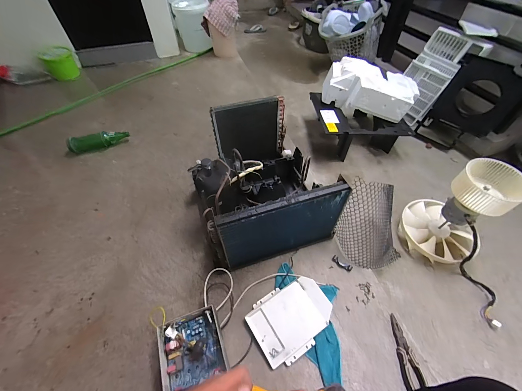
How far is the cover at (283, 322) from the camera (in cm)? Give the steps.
Edge pixels: (258, 344), (326, 296)
Actual span ~ 24.9 cm
Apparent span = sqrt((326 - 258)**2 + (344 - 296)**2) = 83 px
Focal length ~ 240 px
Distance from the camera = focal length * actual span / apparent span = 240 * 24.9 / 83 = 72.0 cm
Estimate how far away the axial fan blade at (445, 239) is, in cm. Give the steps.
Edge pixels: (397, 232), (472, 232)
Actual span ~ 29.6 cm
Apparent span = 472 - 397 = 75 px
Distance from the camera = focal length * actual span / apparent span = 240 * 29.6 / 75 = 94.7 cm
